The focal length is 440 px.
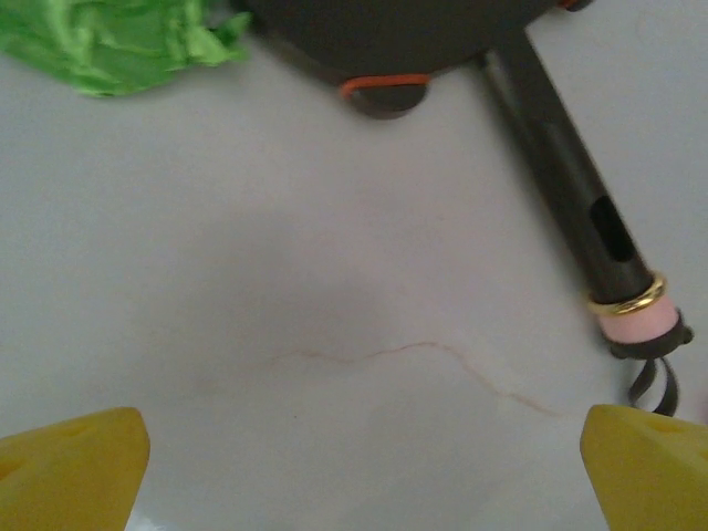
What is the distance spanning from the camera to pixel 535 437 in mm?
189

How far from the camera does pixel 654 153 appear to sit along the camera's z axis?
0.194m

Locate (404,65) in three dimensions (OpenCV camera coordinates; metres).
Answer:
(0.017, -0.066, 0.144)

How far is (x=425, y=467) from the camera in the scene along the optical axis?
0.580ft

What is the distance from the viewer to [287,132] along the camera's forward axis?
0.155 metres

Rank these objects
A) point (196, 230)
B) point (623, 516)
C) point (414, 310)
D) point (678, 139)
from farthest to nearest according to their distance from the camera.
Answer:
point (678, 139), point (414, 310), point (196, 230), point (623, 516)

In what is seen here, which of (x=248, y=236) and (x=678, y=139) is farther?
(x=678, y=139)

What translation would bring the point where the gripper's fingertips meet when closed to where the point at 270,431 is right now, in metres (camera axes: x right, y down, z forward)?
(-0.033, 0.027, 0.067)

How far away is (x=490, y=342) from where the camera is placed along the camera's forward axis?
7.09 inches

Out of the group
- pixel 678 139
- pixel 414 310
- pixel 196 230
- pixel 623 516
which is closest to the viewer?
pixel 623 516

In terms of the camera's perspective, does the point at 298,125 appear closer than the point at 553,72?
Yes

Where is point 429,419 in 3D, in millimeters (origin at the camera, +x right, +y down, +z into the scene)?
(30, 63, 176)

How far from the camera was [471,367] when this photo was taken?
17.9cm

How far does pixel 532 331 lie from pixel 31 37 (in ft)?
0.665

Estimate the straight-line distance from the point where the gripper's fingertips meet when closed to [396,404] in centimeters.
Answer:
8.2

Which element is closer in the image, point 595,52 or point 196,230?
point 196,230

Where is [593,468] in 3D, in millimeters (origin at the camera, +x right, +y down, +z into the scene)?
(49, 42, 88)

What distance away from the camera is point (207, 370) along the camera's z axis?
154 millimetres

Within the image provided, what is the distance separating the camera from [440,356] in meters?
0.175

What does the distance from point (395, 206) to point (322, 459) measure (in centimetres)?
10.1

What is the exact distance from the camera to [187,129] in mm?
147

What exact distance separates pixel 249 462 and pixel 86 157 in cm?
12.0

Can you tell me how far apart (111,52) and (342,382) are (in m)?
0.134

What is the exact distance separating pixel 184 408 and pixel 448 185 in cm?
12.9

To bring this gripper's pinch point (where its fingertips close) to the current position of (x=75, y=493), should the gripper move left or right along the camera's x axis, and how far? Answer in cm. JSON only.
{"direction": "left", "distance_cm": 5.0}

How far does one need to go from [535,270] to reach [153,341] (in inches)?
5.97

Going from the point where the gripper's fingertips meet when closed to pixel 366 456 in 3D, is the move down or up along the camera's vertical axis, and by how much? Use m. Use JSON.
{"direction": "down", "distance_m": 0.040}
